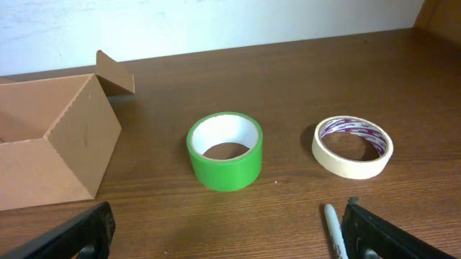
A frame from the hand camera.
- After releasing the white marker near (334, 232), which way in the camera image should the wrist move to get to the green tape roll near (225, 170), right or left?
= left
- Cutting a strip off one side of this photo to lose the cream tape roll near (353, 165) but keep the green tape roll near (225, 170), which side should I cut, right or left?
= right
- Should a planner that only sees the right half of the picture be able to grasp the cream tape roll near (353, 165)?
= yes
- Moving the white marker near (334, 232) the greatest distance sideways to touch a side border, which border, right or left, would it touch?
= left
